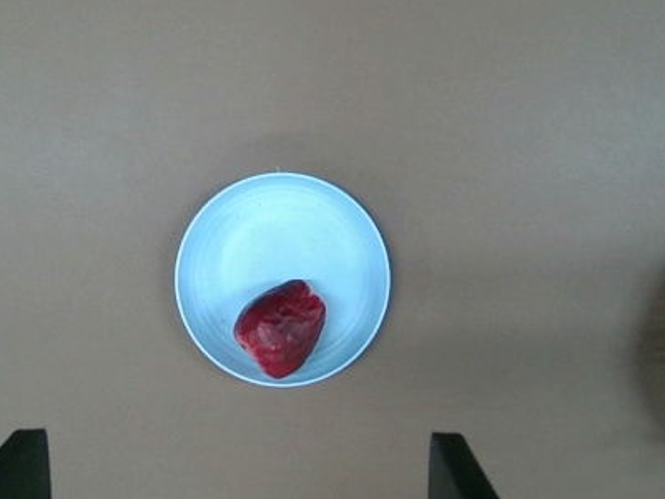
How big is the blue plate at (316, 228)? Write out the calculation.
Physical size ~ 19.9 cm
Edges: (187, 327), (379, 231)
Size in the image = sqrt((379 - 187)**2 + (327 - 231)**2) = 215 px
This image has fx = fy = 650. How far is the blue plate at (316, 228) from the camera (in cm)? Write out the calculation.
Depth = focal length * physical size / size in the image = 650 * 19.9 / 215 = 60.2 cm
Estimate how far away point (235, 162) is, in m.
0.62
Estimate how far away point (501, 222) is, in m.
0.62
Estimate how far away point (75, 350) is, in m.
0.63
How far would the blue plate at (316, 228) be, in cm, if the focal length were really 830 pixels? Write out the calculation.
Depth = focal length * physical size / size in the image = 830 * 19.9 / 215 = 76.8 cm
